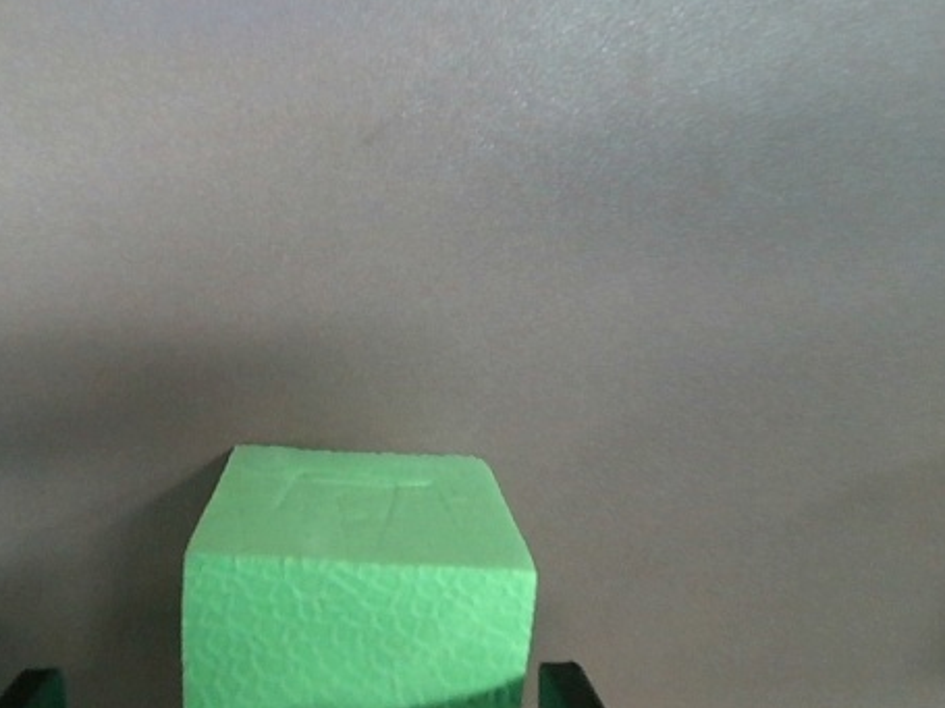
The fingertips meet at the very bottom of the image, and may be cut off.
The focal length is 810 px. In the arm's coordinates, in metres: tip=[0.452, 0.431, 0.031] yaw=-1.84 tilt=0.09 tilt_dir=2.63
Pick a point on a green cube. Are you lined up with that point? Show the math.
Green cube: pixel (358, 682)
Going straight down, the gripper lands at: (305, 675)
Offset right in the image ~ 0.011 m
Offset up in the image ~ 0.011 m
Image right, in the arm's axes = (cos(yaw), sin(yaw)) = (cos(-1.84), sin(-1.84)) = (-0.266, -0.964)
Image up, in the arm's axes = (-sin(yaw), cos(yaw)) = (0.964, -0.266)
Move = offset right * image right + offset up * image up = 0.011 * (-0.266, -0.964) + 0.011 * (0.964, -0.266) = (0.008, -0.014) m
Target = tip + move = (0.452, 0.431) + (0.008, -0.014) = (0.460, 0.417) m
Length of the move = sqrt(0.008**2 + (-0.014)**2) = 0.016 m
Lined up (within 0.02 m)? 0.016 < 0.02, so yes
